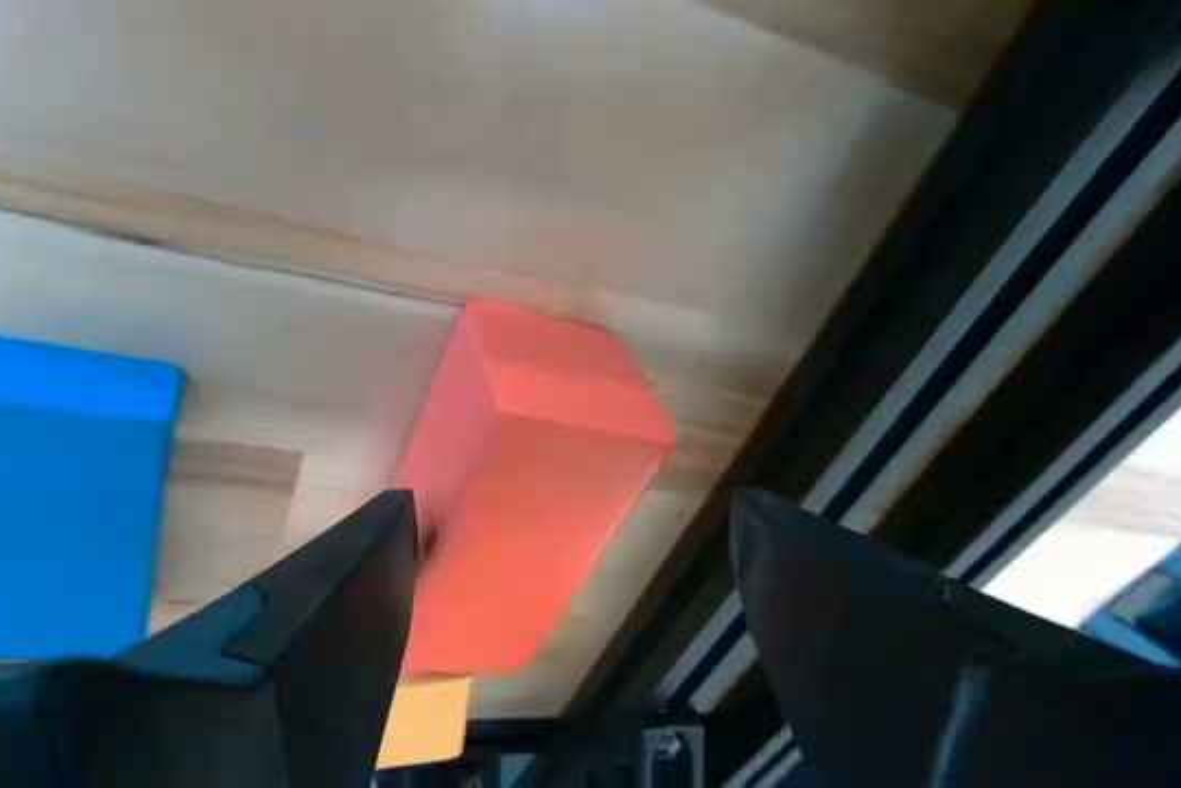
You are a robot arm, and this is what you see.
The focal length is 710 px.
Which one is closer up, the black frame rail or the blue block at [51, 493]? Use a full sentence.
Between the black frame rail and the blue block at [51, 493], the one closer to the camera is the blue block.
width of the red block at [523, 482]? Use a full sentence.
The width across the red block at [523, 482] works out to 3.8 centimeters.
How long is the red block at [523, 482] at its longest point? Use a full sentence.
The physical length of the red block at [523, 482] comes to roughly 6.7 centimeters.
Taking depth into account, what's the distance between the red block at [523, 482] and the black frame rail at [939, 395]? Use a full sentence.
A straight line from the red block at [523, 482] to the black frame rail would be 7.8 centimeters long.
